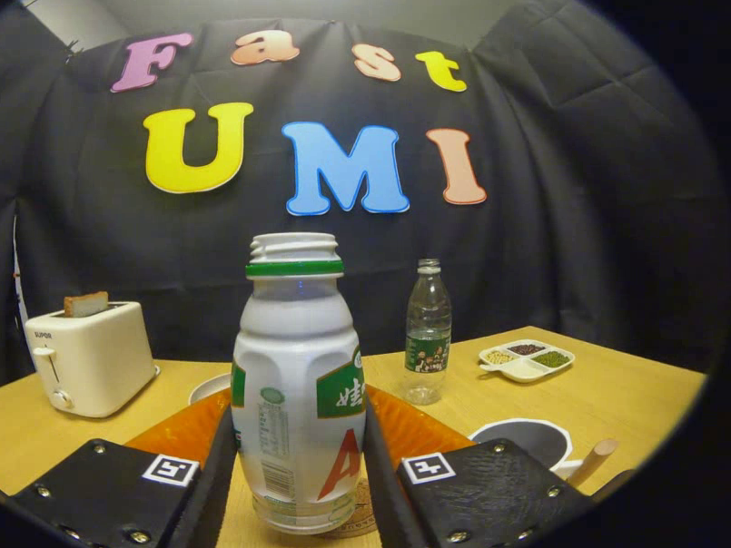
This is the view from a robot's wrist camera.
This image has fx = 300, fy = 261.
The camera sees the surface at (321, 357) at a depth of 3.7 inches.
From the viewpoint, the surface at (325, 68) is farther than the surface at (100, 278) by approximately 9.1 inches.
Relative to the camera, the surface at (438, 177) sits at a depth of 33.9 inches.
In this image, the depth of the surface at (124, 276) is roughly 21.7 inches.
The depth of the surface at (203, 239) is 25.0 inches.
